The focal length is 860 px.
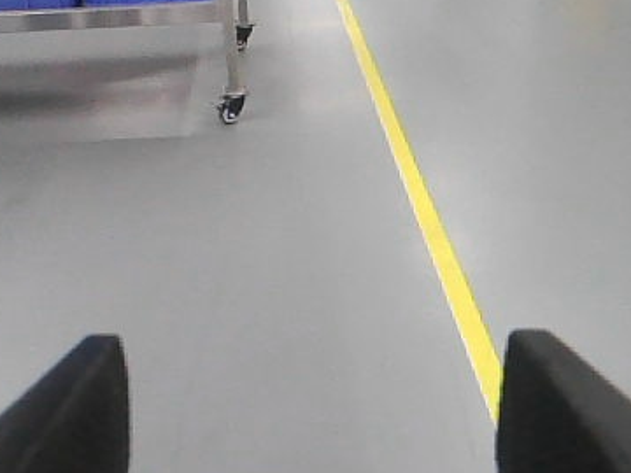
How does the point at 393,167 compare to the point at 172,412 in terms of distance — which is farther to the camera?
the point at 393,167

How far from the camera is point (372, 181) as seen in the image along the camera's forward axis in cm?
233.6

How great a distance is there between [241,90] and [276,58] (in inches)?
22.41

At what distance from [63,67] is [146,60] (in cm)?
30.6

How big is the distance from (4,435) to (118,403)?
2.4 cm

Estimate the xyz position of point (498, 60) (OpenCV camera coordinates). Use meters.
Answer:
(0.663, -0.636, 3.087)

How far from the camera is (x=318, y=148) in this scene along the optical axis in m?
2.539

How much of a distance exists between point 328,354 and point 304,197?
25.84 inches

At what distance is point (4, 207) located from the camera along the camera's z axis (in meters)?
2.310

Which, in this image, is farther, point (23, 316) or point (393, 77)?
point (393, 77)

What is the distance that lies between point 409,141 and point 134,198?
0.818 meters

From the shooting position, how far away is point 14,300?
6.357ft

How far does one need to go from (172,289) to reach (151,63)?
1.517 meters

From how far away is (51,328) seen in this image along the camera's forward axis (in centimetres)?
184.1

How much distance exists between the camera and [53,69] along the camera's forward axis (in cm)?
322.0

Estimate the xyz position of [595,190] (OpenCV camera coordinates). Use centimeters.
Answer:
(72.5, -12.1, 224.2)

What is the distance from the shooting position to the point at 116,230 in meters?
2.172

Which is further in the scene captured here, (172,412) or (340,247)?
(340,247)

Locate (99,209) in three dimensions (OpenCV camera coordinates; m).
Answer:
(-0.566, -0.072, 2.277)

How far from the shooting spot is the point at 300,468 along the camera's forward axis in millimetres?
1475

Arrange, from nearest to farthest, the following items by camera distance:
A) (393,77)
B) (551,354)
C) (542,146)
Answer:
(551,354), (542,146), (393,77)

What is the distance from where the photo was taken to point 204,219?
219.6 cm

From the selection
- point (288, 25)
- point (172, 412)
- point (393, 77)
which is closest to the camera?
point (172, 412)
